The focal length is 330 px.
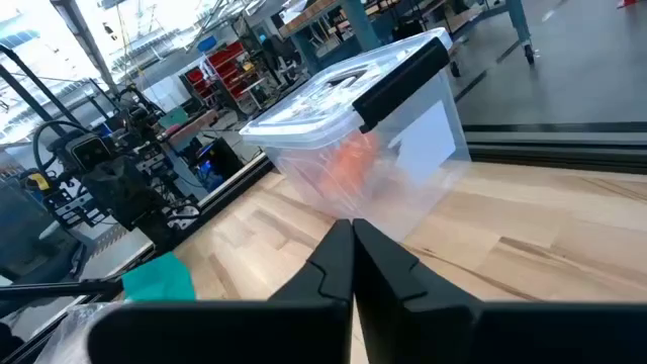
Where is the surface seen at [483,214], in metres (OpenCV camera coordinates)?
(0.149, 0.032, 0.300)

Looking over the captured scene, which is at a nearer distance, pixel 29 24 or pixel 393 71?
pixel 393 71

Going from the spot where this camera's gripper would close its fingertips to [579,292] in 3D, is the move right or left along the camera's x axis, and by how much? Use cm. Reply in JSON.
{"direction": "right", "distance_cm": 15.5}

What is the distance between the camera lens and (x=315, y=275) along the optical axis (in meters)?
0.066

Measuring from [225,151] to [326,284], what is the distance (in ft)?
10.382

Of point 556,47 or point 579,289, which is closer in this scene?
point 579,289

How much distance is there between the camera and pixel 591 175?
271 mm

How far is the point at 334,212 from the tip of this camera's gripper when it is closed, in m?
0.307

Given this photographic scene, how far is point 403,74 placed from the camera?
0.930 feet

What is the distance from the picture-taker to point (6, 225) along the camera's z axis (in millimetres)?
2115

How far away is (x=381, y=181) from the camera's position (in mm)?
324

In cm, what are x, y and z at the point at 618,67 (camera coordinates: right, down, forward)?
(147.3, -56.0, 160.2)

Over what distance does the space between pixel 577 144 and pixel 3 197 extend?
299.3cm

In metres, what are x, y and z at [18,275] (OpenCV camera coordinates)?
(-1.962, 0.619, 2.083)

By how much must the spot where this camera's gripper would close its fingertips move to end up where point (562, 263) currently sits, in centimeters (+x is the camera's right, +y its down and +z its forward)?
(16.0, 4.1, 11.8)

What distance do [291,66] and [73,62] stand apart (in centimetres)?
257.5

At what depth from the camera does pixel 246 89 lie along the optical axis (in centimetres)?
426.3

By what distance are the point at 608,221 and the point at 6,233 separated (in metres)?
2.964

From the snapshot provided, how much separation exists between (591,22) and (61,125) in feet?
9.337

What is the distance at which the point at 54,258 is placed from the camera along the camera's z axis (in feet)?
6.794

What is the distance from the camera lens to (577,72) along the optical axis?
1.744m

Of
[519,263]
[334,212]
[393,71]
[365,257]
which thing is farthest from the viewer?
[334,212]

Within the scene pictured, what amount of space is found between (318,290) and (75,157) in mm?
594

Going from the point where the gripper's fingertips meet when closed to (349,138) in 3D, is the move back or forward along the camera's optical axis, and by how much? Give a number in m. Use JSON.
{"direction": "forward", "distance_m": 0.191}

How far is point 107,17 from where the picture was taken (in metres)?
3.809

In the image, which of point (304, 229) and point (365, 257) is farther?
point (304, 229)

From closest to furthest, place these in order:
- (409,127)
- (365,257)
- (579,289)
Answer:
(365,257)
(579,289)
(409,127)
